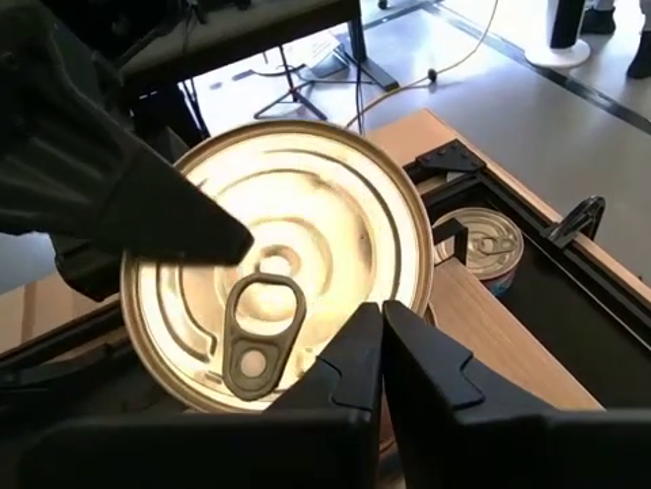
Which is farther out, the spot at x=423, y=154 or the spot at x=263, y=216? The spot at x=423, y=154.
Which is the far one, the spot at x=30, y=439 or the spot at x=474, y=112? The spot at x=474, y=112.
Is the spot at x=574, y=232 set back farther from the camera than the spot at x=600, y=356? Yes.
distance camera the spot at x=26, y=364 463 mm.
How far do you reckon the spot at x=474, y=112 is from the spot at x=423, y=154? 1643 mm.
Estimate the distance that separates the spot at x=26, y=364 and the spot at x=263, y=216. 459 mm.
